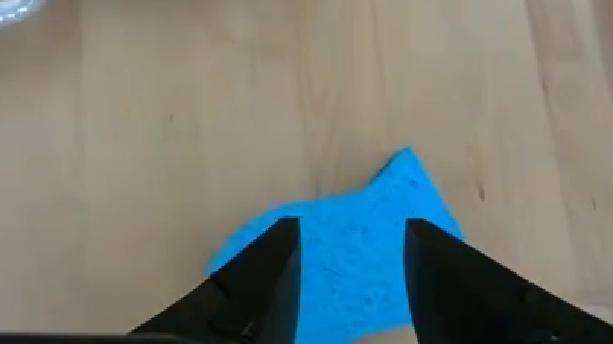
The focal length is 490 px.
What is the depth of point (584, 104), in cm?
28.8
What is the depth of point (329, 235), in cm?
21.7
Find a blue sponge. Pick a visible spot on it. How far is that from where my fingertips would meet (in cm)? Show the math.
Where the fingertips would meet: at (339, 242), depth ~ 11.0 cm
Blue sponge: at (352, 289), depth ~ 21.4 cm
Forward = object depth - fingertip depth = 21.4 - 11.0 = 10.4 cm
Right of the fingertips ~ 1.5 cm
Down from the fingertips ~ 3.9 cm
Total distance = sqrt(forward**2 + right**2 + down**2) = sqrt(10.4**2 + 1.5**2 + 3.9**2) = 11.2 cm
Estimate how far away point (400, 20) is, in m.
0.27
